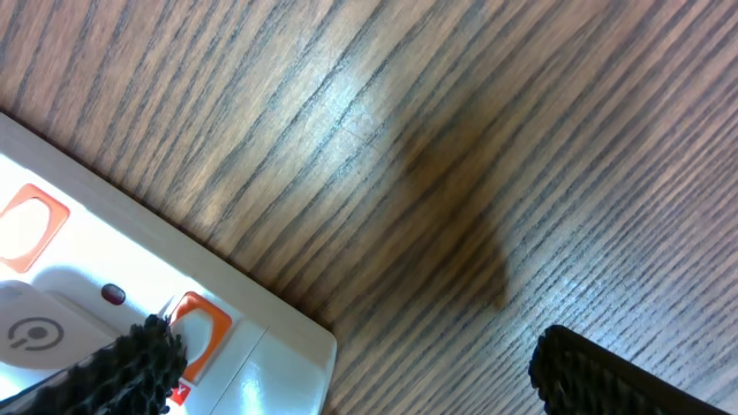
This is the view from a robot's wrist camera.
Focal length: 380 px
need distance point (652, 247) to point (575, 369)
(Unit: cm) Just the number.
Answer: 5.0
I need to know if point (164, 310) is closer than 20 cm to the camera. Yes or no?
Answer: Yes.
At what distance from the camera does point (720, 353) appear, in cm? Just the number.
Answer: 11.0
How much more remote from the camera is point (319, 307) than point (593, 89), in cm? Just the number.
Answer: 2.3
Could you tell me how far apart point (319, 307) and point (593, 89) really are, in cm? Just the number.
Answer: 10.1
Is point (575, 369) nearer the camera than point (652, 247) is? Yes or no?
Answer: Yes.
